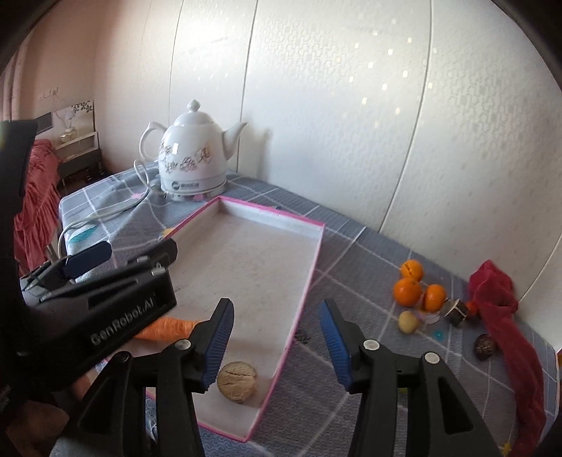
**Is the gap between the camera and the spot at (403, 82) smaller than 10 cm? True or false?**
False.

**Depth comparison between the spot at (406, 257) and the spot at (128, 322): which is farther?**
spot at (406, 257)

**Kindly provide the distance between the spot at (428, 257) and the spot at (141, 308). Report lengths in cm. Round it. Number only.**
46

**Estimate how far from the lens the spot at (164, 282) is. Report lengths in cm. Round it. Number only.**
9

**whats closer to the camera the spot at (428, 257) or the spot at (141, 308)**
spot at (141, 308)

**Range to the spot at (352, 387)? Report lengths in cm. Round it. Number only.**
6

